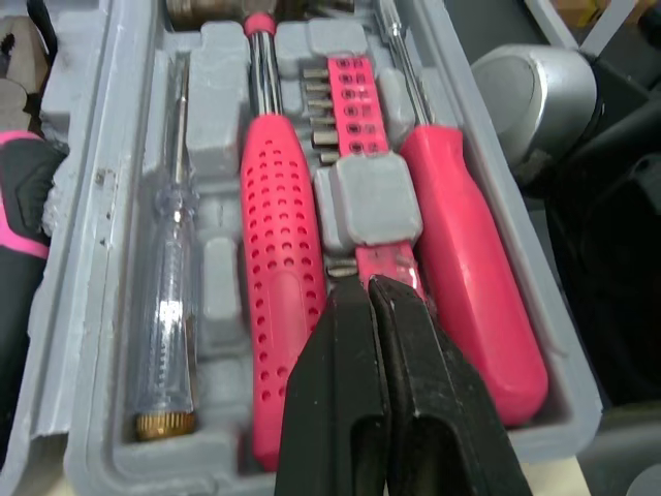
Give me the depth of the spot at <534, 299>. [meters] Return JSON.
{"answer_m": 0.111}
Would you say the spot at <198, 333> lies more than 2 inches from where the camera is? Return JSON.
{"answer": true}
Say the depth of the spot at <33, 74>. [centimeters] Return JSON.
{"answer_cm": 13.2}
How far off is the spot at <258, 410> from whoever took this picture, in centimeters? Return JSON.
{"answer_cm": 9.2}
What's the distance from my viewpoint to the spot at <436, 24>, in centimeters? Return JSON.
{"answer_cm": 16.4}
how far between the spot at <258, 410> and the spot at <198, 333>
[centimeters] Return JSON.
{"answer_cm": 2.7}
